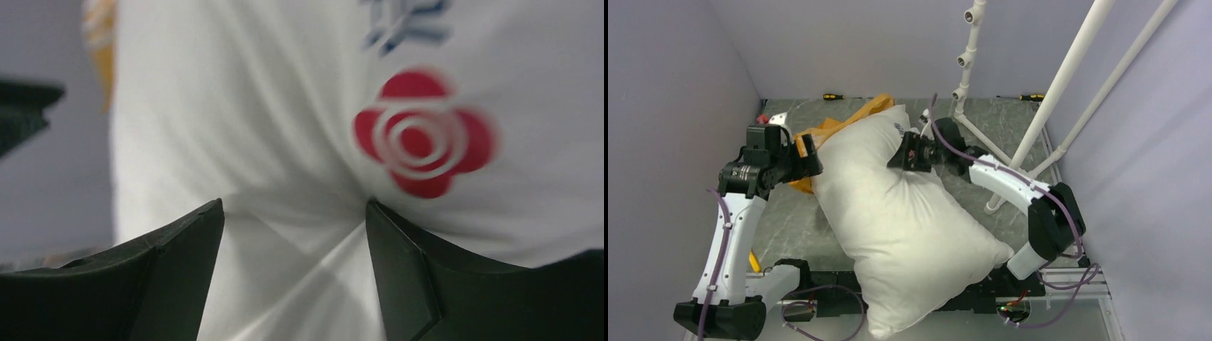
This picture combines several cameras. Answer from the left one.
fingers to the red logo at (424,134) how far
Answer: 6.8 centimetres
